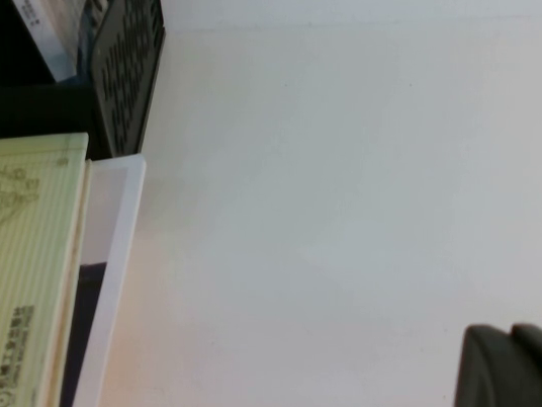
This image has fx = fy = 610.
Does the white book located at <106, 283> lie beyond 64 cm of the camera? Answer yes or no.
No.
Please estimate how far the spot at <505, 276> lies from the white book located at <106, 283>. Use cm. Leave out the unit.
21.1
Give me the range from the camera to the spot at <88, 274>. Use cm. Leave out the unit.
28.0
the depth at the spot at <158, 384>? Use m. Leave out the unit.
0.290
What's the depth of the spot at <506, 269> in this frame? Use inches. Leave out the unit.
13.5
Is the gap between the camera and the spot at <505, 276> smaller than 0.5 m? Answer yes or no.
Yes.
